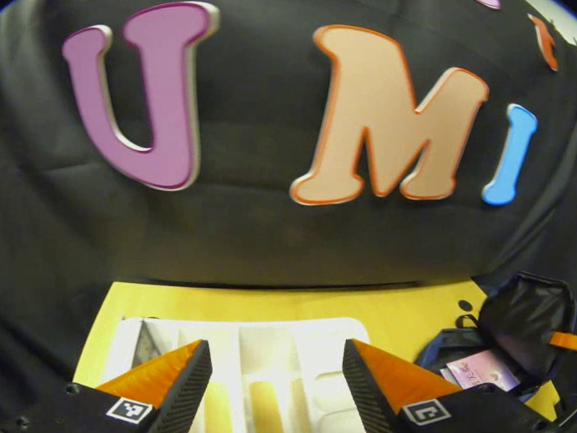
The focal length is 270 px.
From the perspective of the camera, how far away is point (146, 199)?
377 mm

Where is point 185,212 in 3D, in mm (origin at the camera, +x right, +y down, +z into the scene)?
(-160, -9, 394)

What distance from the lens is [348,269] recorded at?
53.5cm

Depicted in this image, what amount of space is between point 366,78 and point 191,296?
1.975ft

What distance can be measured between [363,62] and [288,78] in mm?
102

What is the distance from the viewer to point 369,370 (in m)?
0.104

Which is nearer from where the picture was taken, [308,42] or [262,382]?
[308,42]

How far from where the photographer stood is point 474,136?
38.9 cm

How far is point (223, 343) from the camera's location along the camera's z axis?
1.071 ft

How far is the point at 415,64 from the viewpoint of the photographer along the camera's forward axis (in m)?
0.293

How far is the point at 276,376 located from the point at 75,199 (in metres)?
0.499

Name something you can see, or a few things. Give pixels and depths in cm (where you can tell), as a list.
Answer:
- pale pink book (483,369): 38.3 cm
- grey book (148,343)
- white bookshelf (282,346): 35.5 cm
- schoolbag (524,319)

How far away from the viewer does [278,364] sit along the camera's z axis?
1.235ft

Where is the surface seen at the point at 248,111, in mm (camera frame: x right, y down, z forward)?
(-50, -153, 313)

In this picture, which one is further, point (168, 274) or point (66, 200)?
point (168, 274)

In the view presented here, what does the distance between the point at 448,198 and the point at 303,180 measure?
12.25 inches

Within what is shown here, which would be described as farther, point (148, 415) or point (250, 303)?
point (250, 303)

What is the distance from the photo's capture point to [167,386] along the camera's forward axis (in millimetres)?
83
